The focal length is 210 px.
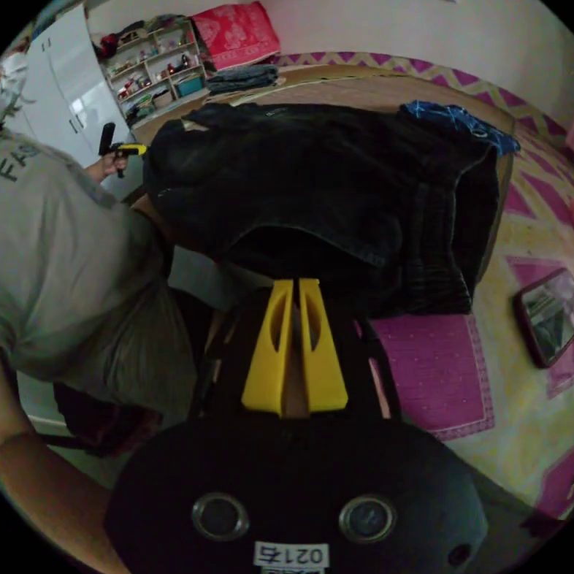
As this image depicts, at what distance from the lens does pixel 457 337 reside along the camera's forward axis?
159 millimetres

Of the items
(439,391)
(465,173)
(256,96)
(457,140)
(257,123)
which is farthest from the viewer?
(256,96)

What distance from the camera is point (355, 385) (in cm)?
6.3

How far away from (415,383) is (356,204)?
0.20 metres

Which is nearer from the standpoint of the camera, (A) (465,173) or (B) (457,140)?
(A) (465,173)

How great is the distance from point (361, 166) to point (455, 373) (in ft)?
0.90

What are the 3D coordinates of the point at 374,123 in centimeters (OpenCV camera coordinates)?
(20.8, -39.6, 38.1)

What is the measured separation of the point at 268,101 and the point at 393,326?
38.21 inches

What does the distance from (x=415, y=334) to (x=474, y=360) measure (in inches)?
2.82

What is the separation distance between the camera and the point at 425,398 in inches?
5.62

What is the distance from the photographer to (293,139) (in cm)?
31.2

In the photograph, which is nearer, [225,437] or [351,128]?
[225,437]

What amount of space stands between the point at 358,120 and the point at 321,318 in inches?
22.16

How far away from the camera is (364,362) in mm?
69

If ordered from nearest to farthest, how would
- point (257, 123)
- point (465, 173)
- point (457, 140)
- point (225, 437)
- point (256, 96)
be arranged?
point (225, 437), point (465, 173), point (457, 140), point (257, 123), point (256, 96)

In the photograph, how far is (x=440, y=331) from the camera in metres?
0.17

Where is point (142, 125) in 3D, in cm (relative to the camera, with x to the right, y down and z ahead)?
(-124.3, -131.7, 116.7)

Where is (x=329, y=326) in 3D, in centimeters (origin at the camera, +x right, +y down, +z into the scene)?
(1.8, 1.7, 8.6)

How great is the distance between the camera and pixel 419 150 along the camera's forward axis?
289mm

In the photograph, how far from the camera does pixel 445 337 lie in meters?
0.16

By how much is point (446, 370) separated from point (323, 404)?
0.17 meters

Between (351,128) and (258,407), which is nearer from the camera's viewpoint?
(258,407)

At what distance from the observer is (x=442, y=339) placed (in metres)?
0.16
